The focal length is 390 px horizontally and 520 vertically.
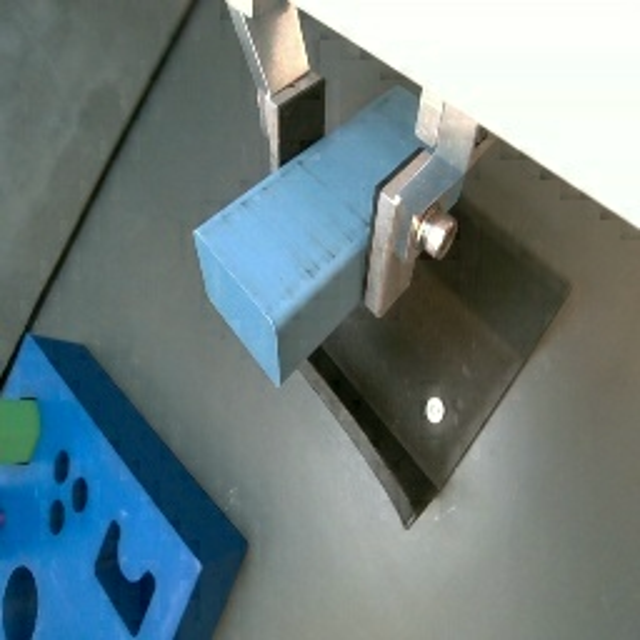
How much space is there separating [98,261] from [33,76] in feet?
0.435

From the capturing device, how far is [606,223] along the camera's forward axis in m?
0.206

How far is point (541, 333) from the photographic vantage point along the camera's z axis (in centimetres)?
19.5

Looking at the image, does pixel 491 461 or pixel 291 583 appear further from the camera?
pixel 291 583

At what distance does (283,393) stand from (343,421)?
0.088 meters

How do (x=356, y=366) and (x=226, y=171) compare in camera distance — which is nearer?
(x=356, y=366)

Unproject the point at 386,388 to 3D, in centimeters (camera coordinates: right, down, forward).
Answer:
(4.5, 3.0, 23.7)

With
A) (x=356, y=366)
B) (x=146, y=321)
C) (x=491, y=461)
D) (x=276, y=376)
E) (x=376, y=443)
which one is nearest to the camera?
(x=276, y=376)

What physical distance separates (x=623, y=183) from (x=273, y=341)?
8.6 centimetres

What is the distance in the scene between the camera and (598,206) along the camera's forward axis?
0.684 feet

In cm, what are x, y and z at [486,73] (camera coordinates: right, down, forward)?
(3.0, -3.2, 6.7)

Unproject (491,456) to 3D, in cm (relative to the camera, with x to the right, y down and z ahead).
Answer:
(9.8, 5.5, 21.4)

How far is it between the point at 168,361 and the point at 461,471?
231 mm

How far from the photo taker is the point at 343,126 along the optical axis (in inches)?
6.30

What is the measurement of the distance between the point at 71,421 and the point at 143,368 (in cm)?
6.2

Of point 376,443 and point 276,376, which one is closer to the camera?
point 276,376

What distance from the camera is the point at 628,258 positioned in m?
0.200

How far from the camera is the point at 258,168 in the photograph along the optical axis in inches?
12.22

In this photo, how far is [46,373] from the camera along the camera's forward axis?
310 mm

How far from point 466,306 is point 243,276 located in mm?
149

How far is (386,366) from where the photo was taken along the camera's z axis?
23.9cm

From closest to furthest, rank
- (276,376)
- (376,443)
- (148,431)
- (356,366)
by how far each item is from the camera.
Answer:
1. (276,376)
2. (376,443)
3. (356,366)
4. (148,431)

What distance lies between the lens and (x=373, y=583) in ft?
0.757
